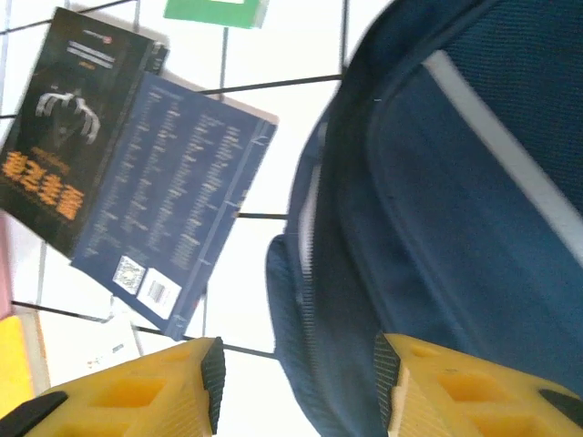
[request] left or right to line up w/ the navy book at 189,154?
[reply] Left
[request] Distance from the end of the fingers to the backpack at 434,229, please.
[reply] 10.4 centimetres
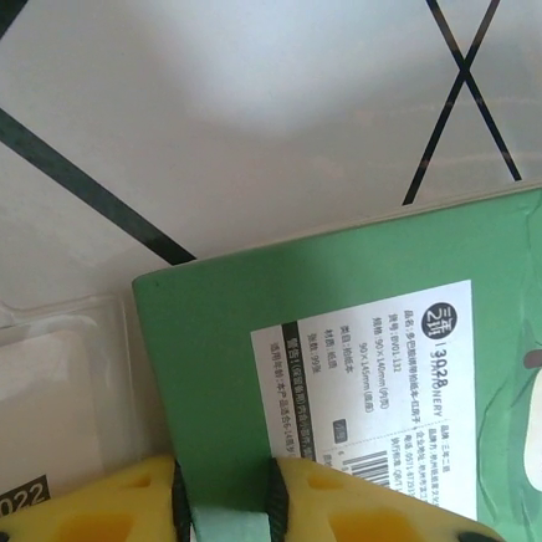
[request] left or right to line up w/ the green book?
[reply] Right
